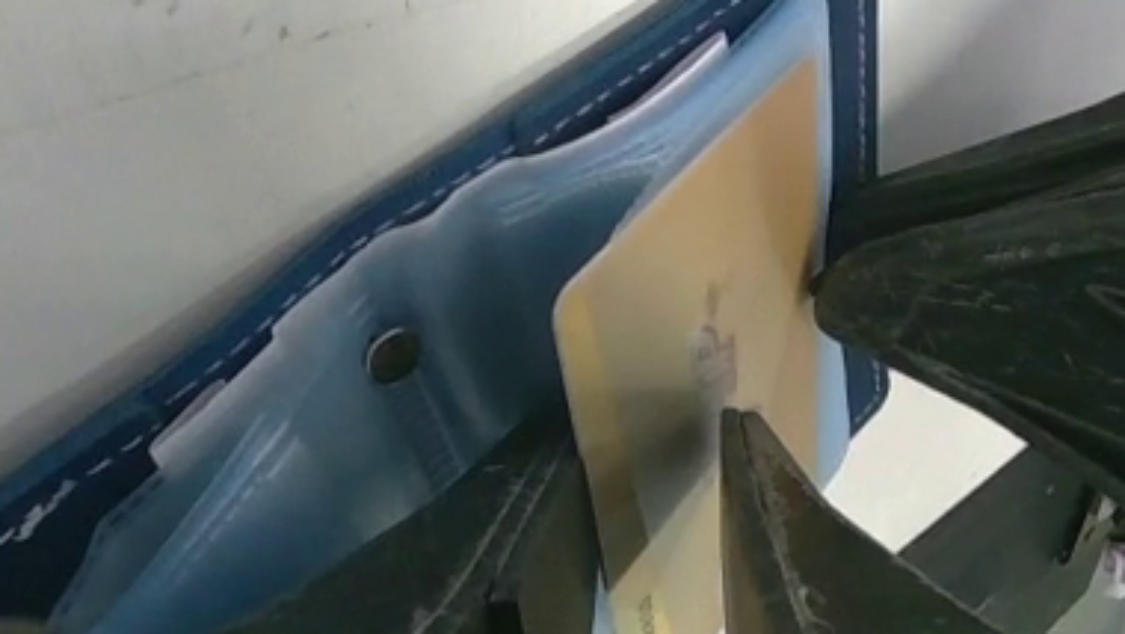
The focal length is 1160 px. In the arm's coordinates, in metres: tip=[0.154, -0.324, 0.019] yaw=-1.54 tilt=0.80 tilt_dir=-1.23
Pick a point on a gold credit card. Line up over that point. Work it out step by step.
Gold credit card: at (685, 321)
Spot straight below the gripper: (652, 421)
Gap right in the picture ≈ 0.005 m
Gap up in the picture ≈ 0.013 m
Picture right, in the arm's axes = (cos(yaw), sin(yaw)) = (cos(-1.54), sin(-1.54)) = (0.031, -1.000)
Picture up, in the arm's axes = (-sin(yaw), cos(yaw)) = (1.000, 0.031)
Move = gap right × picture right + gap up × picture up = 0.005 × (0.031, -1.000) + 0.013 × (1.000, 0.031) = (0.013, -0.005) m
New position = tip + move = (0.154, -0.324) + (0.013, -0.005) = (0.167, -0.329) m
Distance to move = √(0.013² + (-0.005)²) = 0.014 m
Lined up before moving (within 0.02 m)? 0.014 < 0.02, so yes
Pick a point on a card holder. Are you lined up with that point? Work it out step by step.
Card holder: at (1, 558)
Spot straight below the gripper: (652, 421)
Gap right in the picture ≈ -0.070 m
Gap up in the picture ≈ 0.025 m (as if seen from straight overhead; perspective puts the point's pixel below the landing spot)
Picture right, in the arm's axes = (cos(yaw), sin(yaw)) = (cos(-1.54), sin(-1.54)) = (0.031, -1.000)
Picture up, in the arm's axes = (-sin(yaw), cos(yaw)) = (1.000, 0.031)
Move = gap right × picture right + gap up × picture up = -0.070 × (0.031, -1.000) + 0.025 × (1.000, 0.031) = (0.023, 0.071) m
New position = tip + move = (0.154, -0.324) + (0.023, 0.071) = (0.177, -0.253) m
Distance to move = √(0.023² + 0.071²) = 0.075 m
Lined up (within 0.02 m)? 0.075 ≥ 0.02, so no
